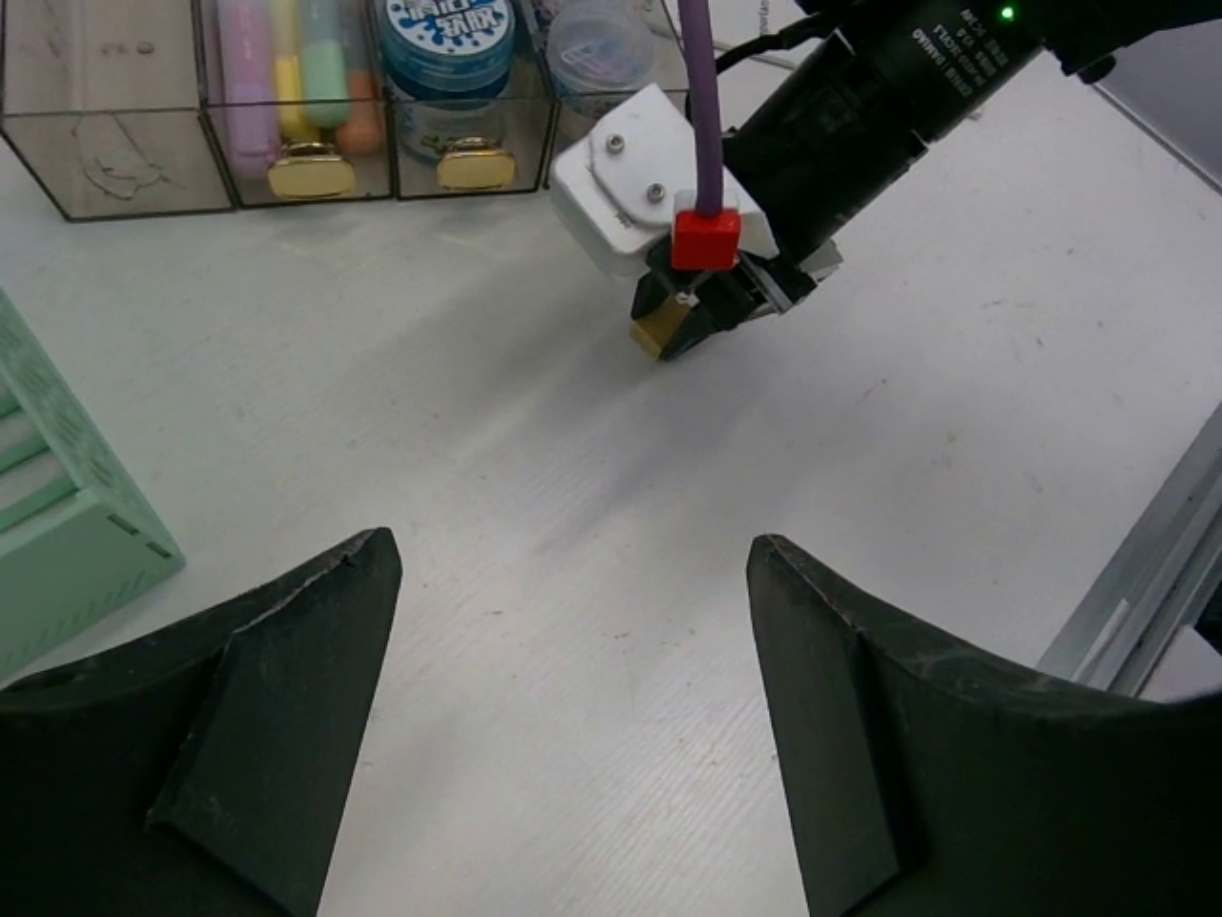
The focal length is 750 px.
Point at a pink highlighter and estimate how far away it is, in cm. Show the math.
Location: (243, 75)
Opposite edges: (223, 91), (274, 86)
Apparent size = sqrt((274 - 223)^2 + (91 - 86)^2) = 51 px
True size ≈ 2.4 cm
Distance = focal length * true size / apparent size = 750 * 2.4 / 51 = 35.3 cm
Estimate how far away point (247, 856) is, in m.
0.089
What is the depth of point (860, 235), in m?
0.455
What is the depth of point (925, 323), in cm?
44.0
